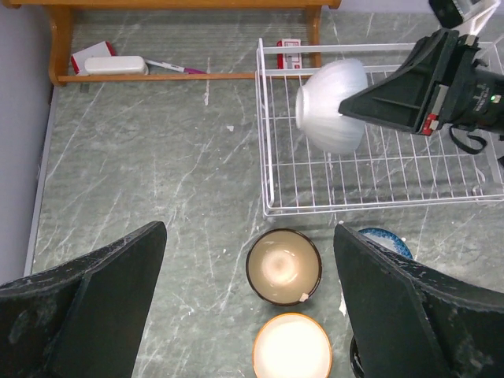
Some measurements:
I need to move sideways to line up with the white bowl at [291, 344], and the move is 2.3 inches to the right.
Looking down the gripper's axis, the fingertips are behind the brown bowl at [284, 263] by 6.0 inches.
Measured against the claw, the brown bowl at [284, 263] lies right.
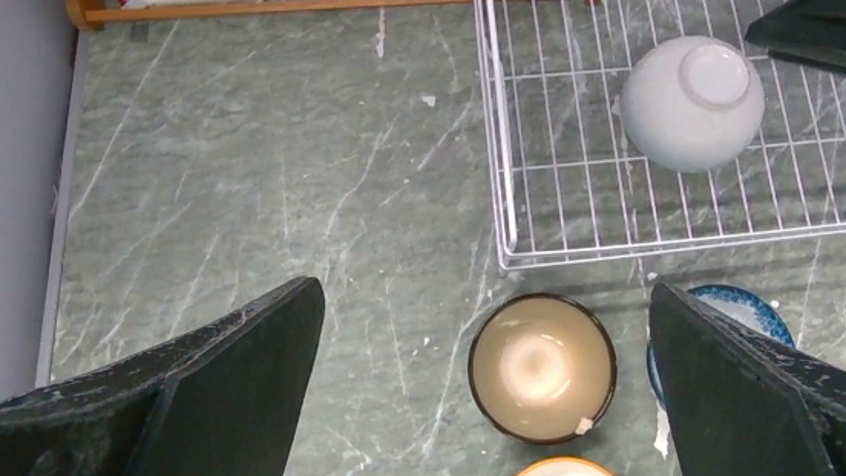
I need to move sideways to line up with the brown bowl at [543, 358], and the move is 1.7 inches to the right.
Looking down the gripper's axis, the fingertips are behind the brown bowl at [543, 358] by 6.0 inches.
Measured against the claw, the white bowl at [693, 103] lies right.
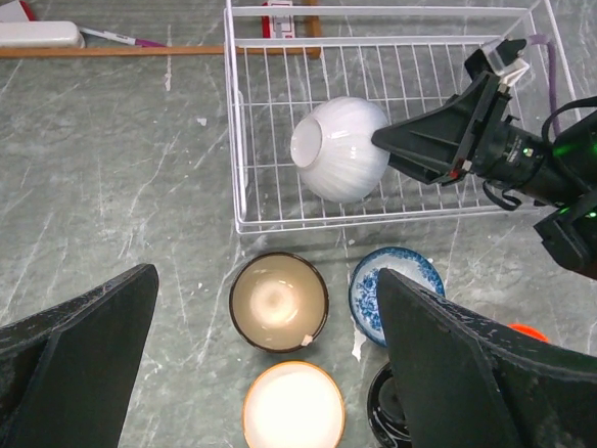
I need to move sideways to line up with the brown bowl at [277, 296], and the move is 0.3 inches to the right.
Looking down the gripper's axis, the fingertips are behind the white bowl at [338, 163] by 8.9 inches.
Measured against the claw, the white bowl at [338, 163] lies right.
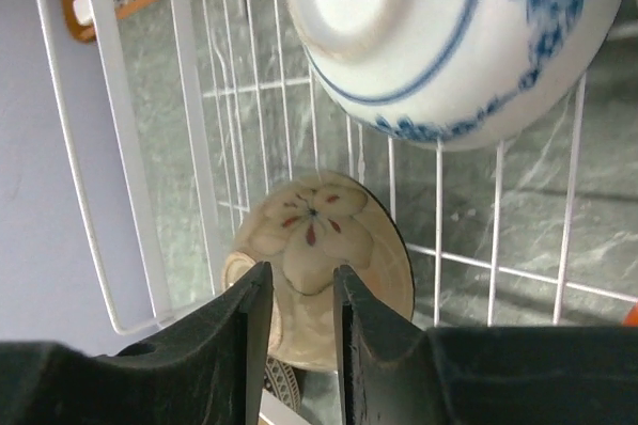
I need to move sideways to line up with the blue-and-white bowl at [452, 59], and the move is 1.6 inches to the right.
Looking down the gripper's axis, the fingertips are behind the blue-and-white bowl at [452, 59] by 1.2 inches.
